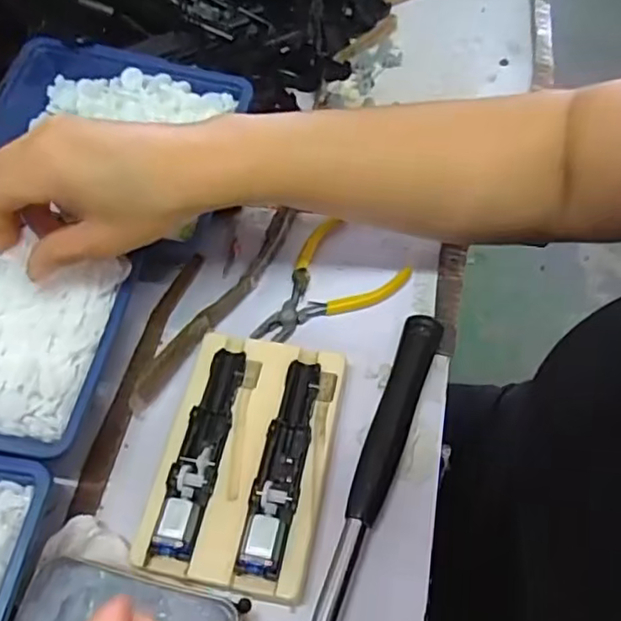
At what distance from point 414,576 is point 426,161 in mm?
221

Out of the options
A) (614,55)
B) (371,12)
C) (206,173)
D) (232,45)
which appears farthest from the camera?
(614,55)

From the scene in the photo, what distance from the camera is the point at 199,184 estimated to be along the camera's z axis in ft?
1.025

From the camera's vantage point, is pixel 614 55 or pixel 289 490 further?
pixel 614 55

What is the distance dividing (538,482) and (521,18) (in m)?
0.407

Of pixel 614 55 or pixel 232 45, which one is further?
pixel 614 55

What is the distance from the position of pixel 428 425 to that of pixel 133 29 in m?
0.373

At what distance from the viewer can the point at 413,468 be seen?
351 millimetres

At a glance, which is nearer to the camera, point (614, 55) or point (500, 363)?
point (500, 363)

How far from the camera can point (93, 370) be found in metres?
0.345

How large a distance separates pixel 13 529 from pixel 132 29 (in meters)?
0.374

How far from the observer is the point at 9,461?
312 mm

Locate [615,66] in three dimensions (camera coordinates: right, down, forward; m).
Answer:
(0.851, -0.679, 1.747)

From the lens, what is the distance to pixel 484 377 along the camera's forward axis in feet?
3.639

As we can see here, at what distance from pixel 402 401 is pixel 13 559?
218 millimetres

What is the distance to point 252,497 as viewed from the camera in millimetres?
329

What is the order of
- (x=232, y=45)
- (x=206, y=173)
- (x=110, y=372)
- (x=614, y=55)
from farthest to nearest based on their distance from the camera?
(x=614, y=55)
(x=232, y=45)
(x=110, y=372)
(x=206, y=173)

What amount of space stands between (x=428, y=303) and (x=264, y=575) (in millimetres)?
198

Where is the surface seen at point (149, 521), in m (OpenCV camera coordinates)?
(-0.083, 0.109, 0.323)

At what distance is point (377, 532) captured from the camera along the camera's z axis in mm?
330

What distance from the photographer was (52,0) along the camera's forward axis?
18.46 inches

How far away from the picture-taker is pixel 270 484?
0.331 meters

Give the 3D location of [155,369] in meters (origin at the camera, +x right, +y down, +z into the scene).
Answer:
(-0.093, 0.035, 0.374)
